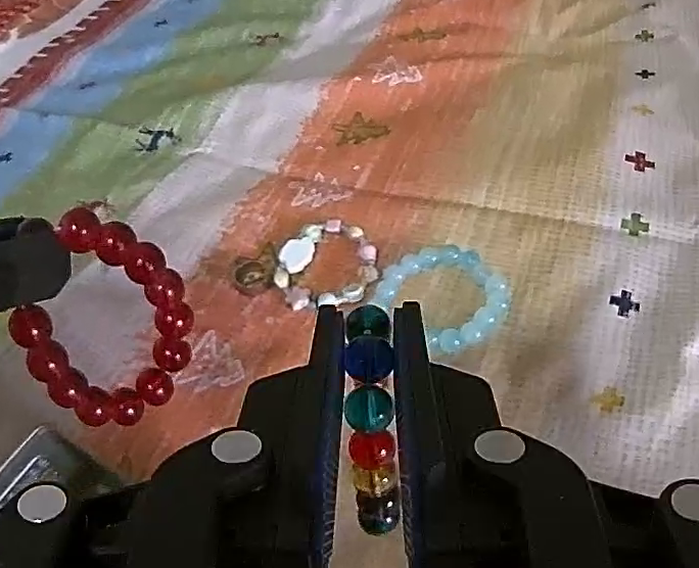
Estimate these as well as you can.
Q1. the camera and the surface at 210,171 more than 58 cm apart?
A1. No.

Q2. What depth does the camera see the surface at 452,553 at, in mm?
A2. 71 mm.

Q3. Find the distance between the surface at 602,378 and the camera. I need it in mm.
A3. 273 mm.

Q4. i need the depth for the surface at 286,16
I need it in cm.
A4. 54.7 cm.

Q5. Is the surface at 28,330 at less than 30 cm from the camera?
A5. Yes.

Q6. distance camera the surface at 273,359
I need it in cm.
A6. 30.8 cm.

